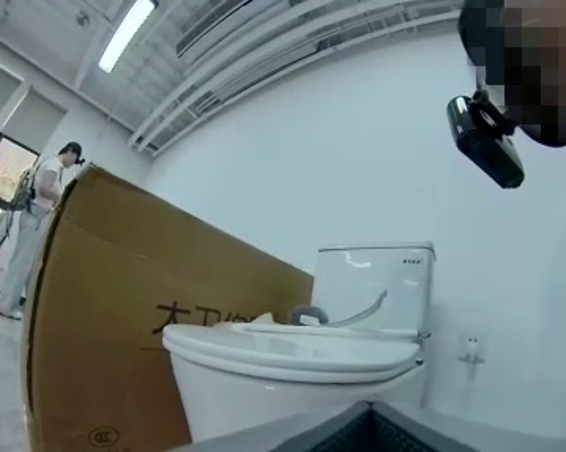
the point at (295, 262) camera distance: 42.4in
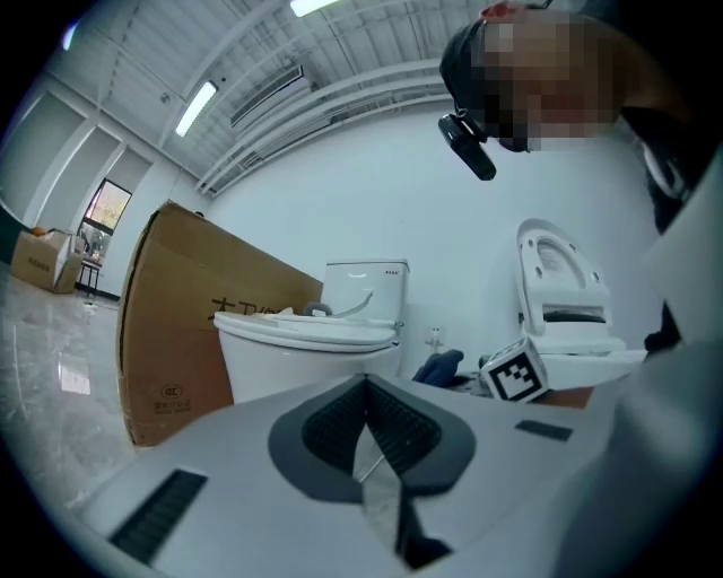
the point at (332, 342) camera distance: 9.1in
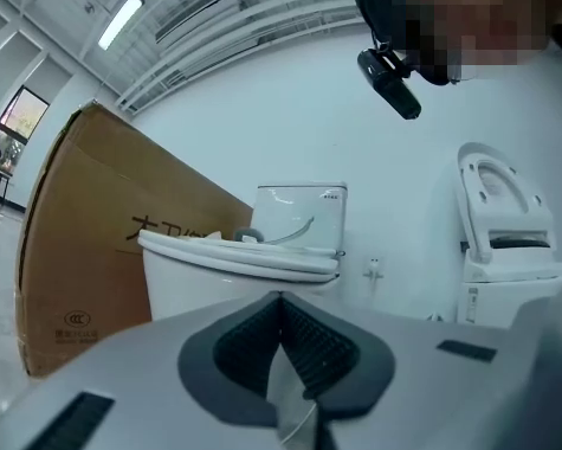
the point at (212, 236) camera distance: 22.0in
